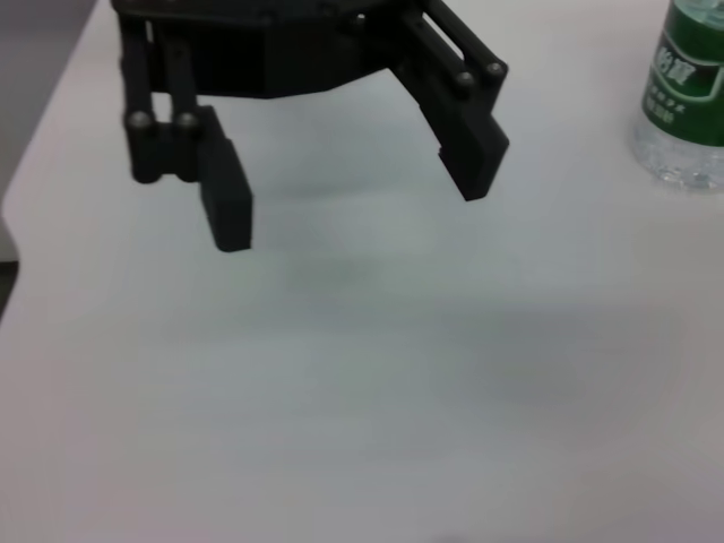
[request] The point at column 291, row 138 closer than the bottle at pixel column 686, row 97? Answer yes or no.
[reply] No.
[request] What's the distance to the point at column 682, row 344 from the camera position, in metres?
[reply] About 0.269 metres.
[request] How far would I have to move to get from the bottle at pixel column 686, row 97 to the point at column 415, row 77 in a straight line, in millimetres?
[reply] About 154 millimetres.
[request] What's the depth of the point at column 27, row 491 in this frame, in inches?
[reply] About 9.3 inches.
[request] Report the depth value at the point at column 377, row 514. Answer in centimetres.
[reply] About 22.7 centimetres.
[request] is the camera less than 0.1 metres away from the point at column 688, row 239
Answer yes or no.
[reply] No.
